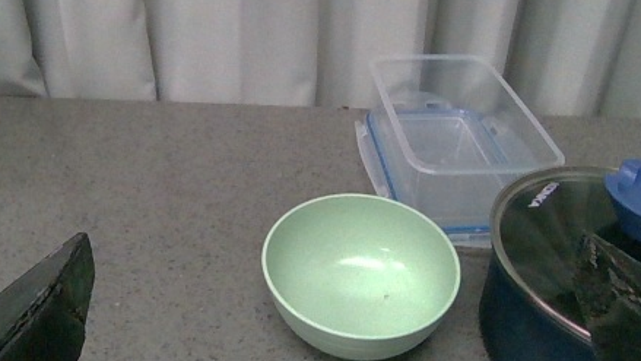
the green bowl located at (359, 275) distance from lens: 44.2cm
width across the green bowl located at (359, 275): 13.1cm
